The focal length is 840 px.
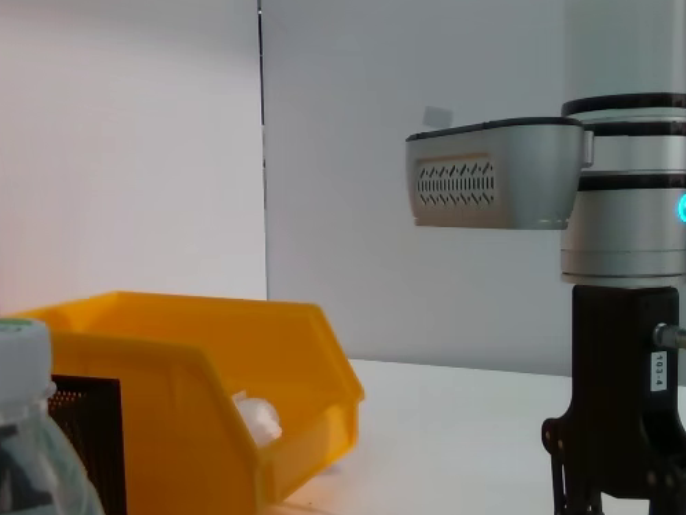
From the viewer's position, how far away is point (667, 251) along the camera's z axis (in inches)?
13.23

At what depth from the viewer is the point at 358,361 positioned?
902 millimetres

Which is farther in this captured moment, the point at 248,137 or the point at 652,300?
the point at 248,137

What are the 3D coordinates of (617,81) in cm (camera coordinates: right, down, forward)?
(10.8, -6.9, 33.2)

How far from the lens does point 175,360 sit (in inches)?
18.15

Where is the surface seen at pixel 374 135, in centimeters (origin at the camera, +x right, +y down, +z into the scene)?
(3.3, -12.8, 88.7)

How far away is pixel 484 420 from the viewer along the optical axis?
691 millimetres

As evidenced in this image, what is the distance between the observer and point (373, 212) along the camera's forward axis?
35.26 inches

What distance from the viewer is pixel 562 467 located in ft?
1.271

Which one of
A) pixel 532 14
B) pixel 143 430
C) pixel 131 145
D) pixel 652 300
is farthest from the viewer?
pixel 532 14

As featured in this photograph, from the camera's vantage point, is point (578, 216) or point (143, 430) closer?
point (578, 216)

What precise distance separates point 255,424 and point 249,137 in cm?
43.7

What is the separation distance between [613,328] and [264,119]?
2.111 ft

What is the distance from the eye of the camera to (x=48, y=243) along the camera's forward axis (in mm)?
619

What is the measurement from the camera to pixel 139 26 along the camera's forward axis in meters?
0.720

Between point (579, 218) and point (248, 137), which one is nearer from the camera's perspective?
point (579, 218)

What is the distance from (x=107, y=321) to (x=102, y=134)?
155 mm

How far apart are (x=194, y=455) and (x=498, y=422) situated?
1.000ft

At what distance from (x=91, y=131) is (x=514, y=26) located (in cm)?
42.2

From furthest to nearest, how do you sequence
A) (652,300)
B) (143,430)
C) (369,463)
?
1. (369,463)
2. (143,430)
3. (652,300)

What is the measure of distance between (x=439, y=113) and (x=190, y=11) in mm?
263

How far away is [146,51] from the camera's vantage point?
2.390 ft

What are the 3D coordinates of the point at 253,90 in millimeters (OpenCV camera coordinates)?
(-96, -180, 910)
